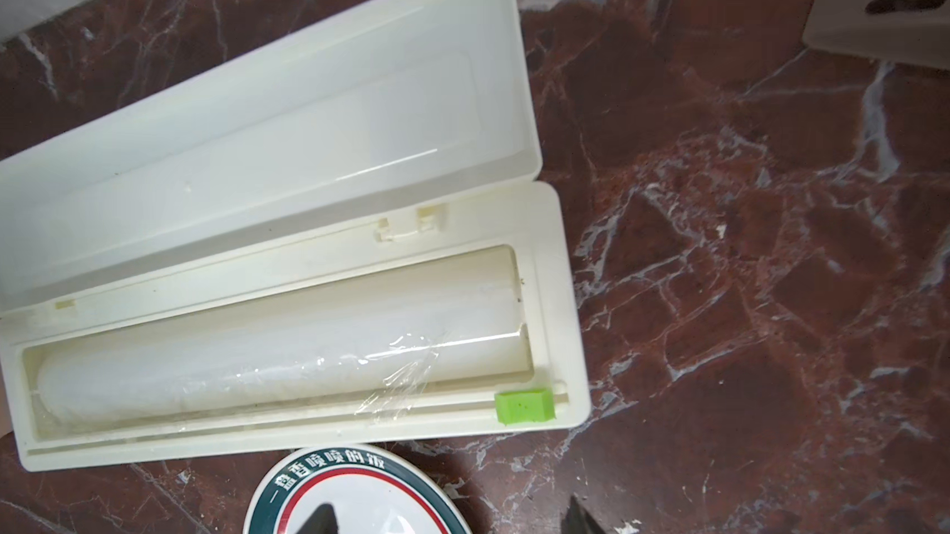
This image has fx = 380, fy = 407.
**Question:** Would a 8 centimeters slot accommodate the plastic wrap located at column 405, row 369 widthwise? Return a boolean.
**Answer:** true

**Question:** Please estimate how far the green slider located at column 523, row 405 lies from the plastic wrap located at column 405, row 369.
**Answer:** A string stretched from the green slider located at column 523, row 405 to the plastic wrap located at column 405, row 369 would measure 5.4 centimeters.

